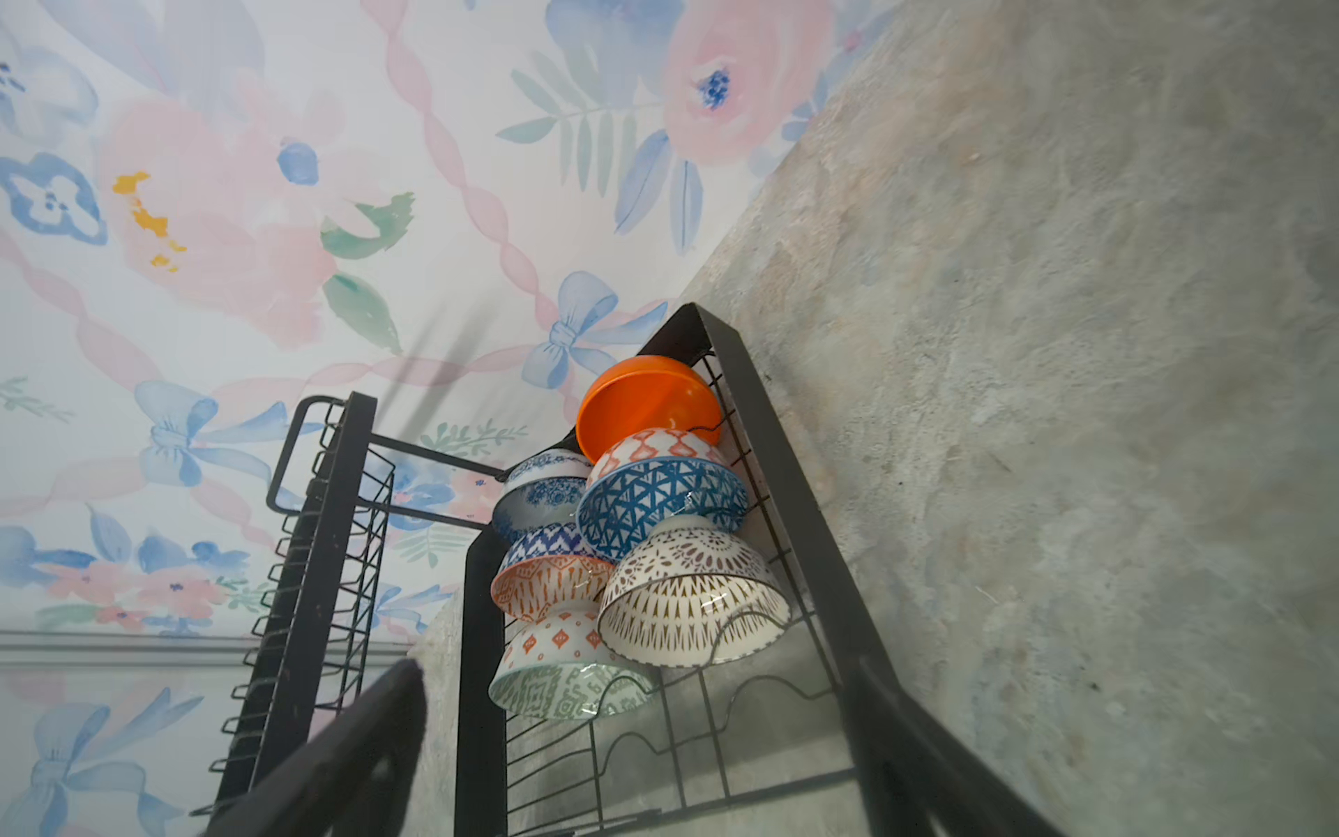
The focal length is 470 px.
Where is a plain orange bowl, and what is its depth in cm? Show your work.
Location: (648, 390)
Opposite edges: (579, 413), (714, 395)
Size in pixels = sqrt((714 - 579)**2 + (413 - 395)**2) = 136 px
Physical size ~ 10.2 cm
Distance from the camera = focal length * physical size / size in pixels = 470 * 10.2 / 136 = 35.2 cm
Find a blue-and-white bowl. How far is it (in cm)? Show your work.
Location: (653, 489)
Opposite edges: (579, 525), (740, 480)
Size in pixels = sqrt((740 - 579)**2 + (525 - 480)**2) = 167 px
Physical size ~ 11.2 cm
Distance from the camera = focal length * physical size / size in pixels = 470 * 11.2 / 167 = 31.5 cm
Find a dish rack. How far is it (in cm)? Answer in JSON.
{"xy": [797, 719], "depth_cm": 27.8}
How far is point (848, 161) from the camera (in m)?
0.363
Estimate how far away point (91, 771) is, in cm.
57.8
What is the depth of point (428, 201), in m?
0.395
